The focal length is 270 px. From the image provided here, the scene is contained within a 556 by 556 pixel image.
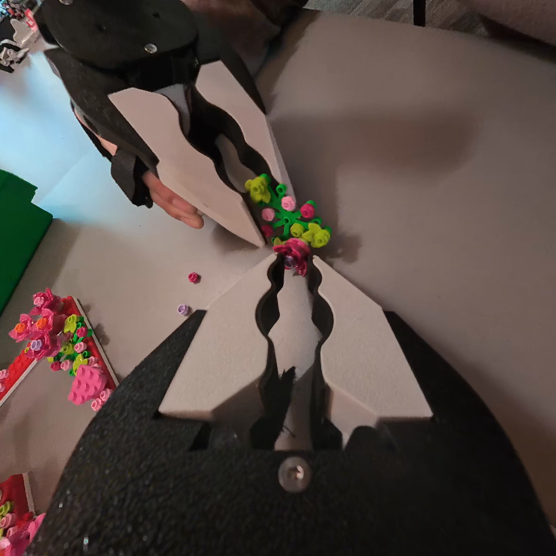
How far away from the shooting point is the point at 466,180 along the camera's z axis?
5.55 inches

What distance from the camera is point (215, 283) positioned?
0.630 ft

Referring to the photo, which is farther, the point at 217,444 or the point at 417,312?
the point at 417,312

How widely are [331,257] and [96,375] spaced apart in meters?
0.169

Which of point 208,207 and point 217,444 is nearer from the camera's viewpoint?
point 217,444

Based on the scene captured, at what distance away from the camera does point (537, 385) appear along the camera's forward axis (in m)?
0.099

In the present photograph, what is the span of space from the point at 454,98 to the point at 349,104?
0.068 m

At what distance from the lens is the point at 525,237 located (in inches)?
4.68

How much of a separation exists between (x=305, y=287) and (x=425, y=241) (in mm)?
69

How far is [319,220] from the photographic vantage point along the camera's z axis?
0.485 feet

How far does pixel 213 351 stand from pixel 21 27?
56.79 inches

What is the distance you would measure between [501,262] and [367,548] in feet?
0.423

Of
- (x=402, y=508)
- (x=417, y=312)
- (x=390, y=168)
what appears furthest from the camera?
(x=390, y=168)

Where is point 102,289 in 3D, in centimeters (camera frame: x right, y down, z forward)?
(-15.4, 1.1, 24.7)

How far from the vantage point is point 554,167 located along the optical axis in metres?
0.124

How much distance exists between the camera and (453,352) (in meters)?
0.115

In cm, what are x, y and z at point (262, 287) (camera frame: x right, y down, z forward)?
(-0.6, 0.4, 10.8)

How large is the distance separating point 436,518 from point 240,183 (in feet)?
0.659

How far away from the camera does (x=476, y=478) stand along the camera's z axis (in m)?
0.050

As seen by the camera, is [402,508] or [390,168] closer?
[402,508]

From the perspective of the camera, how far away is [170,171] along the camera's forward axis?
13.8 centimetres

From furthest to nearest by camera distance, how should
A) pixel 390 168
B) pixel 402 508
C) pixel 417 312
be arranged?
pixel 390 168, pixel 417 312, pixel 402 508

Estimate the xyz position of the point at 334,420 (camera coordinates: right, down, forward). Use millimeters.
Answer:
(16, 40, 74)
